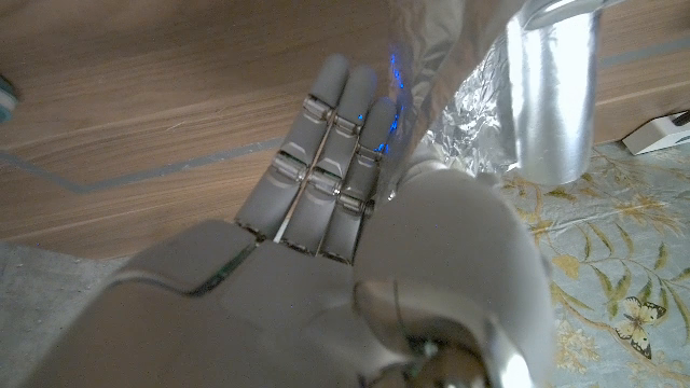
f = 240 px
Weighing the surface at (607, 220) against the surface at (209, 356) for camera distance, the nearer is the surface at (209, 356).
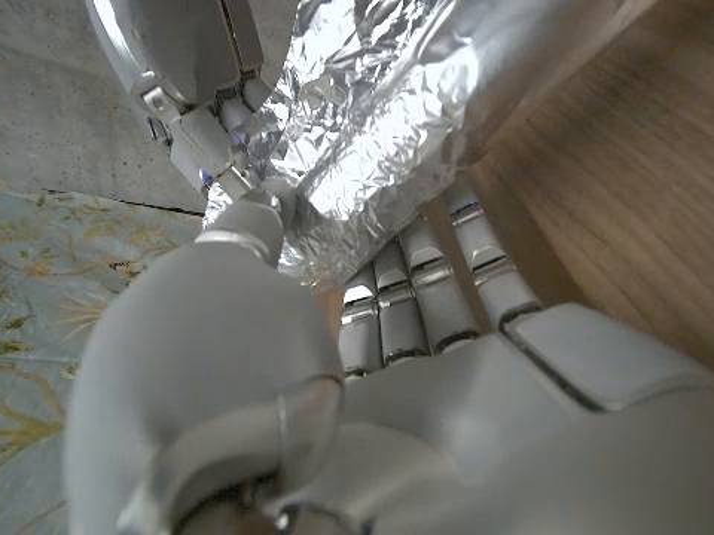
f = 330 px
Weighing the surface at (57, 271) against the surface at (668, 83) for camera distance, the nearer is the surface at (668, 83).
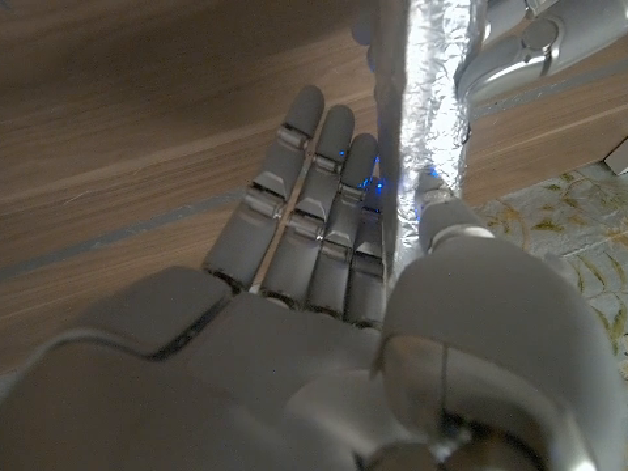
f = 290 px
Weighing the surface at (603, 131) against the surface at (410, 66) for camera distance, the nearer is the surface at (410, 66).
